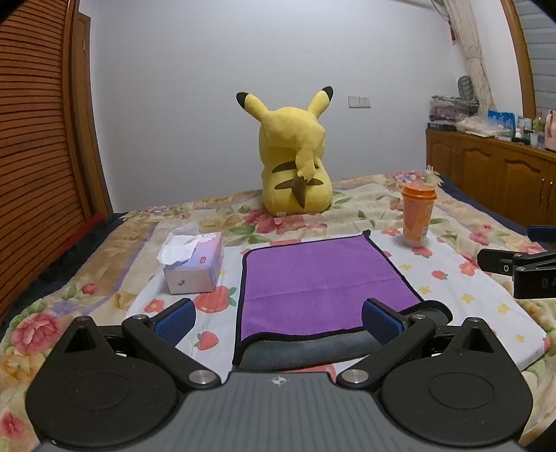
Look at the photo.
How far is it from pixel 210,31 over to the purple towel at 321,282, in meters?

approx 1.810m

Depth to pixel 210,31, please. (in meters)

About 1.286m.

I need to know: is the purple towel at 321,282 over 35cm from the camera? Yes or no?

yes

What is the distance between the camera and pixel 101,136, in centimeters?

I'd say 148.0cm.

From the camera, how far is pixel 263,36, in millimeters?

Pixel 263,36 sits about 1351mm away.

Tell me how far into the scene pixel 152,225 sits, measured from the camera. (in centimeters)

About 81.9cm from the camera.

